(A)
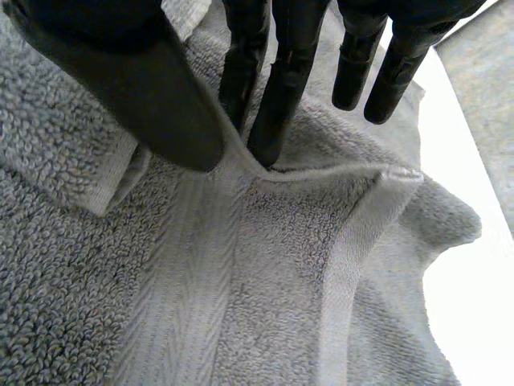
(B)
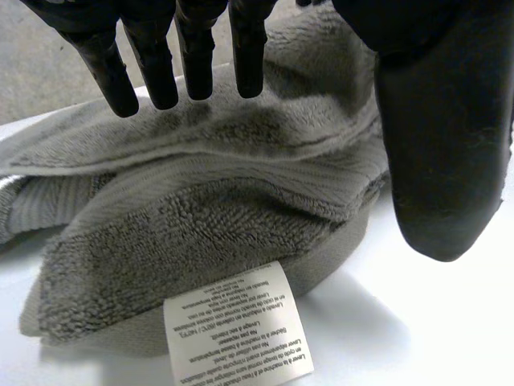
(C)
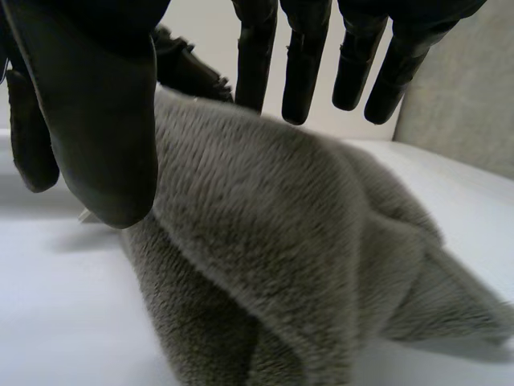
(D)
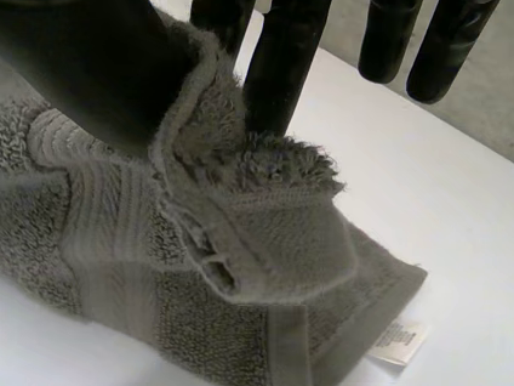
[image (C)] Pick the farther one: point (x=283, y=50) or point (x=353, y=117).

Point (x=353, y=117)

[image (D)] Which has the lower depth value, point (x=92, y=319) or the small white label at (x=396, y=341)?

Point (x=92, y=319)

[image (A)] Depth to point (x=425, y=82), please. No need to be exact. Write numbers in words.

Fifty-eight centimetres

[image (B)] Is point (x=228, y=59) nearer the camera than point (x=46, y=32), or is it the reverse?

Point (x=46, y=32)

